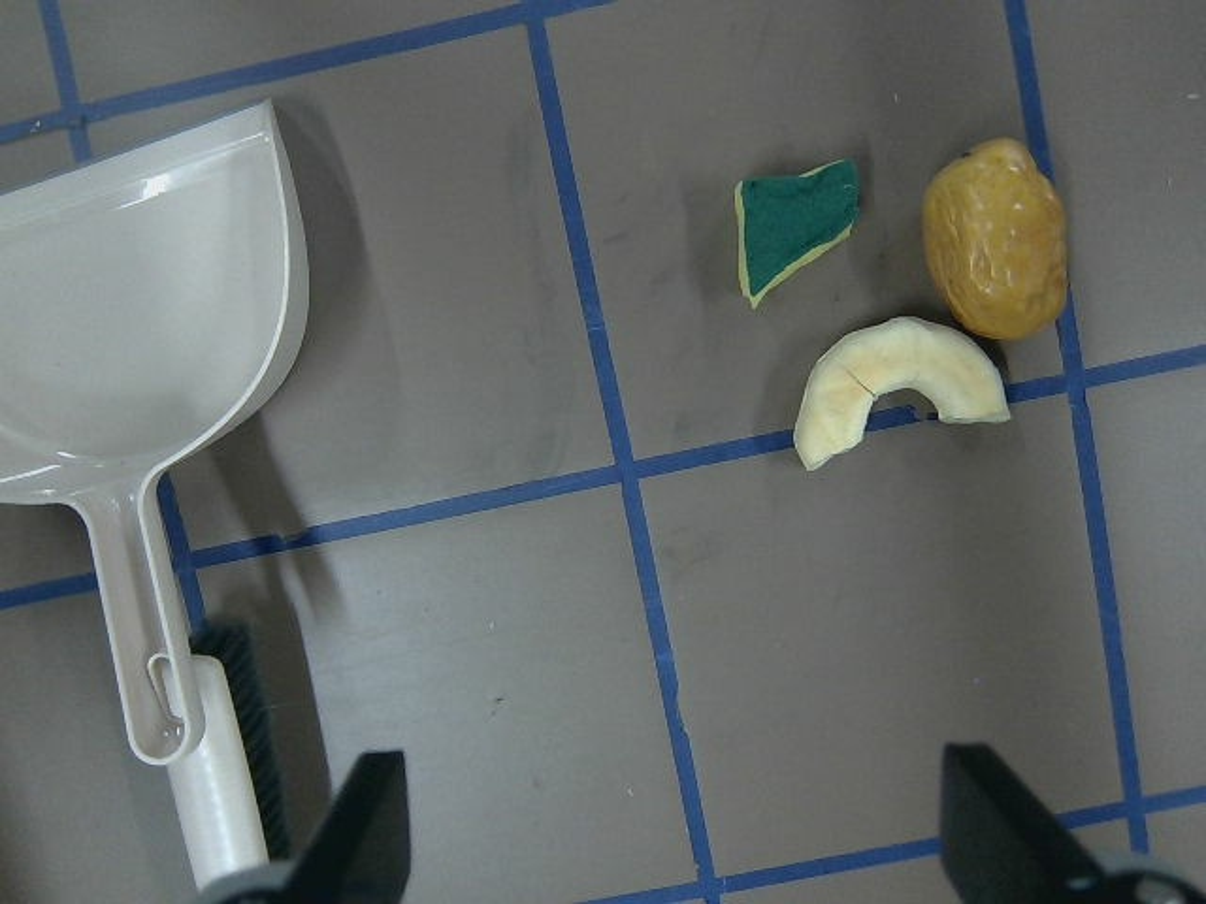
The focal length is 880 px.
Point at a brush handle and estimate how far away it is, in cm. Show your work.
Position in the image: (211, 780)
Opposite edges: (171, 778), (246, 760)
Size in the image = √((246 − 171)² + (778 − 760)²) = 77 px
Actual size ≈ 3.7 cm
Distance = focal length × actual size ÷ size in the image = 880 × 3.7 ÷ 77 = 42.3 cm
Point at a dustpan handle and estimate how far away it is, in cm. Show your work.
Position in the image: (140, 592)
Opposite edges: (113, 487), (173, 759)
Size in the image = √((173 − 113)² + (759 − 487)²) = 279 px
Actual size ≈ 12.7 cm
Distance = focal length × actual size ÷ size in the image = 880 × 12.7 ÷ 279 = 40.1 cm
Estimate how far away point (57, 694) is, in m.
0.48
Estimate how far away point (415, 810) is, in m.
0.48
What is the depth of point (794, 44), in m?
0.43
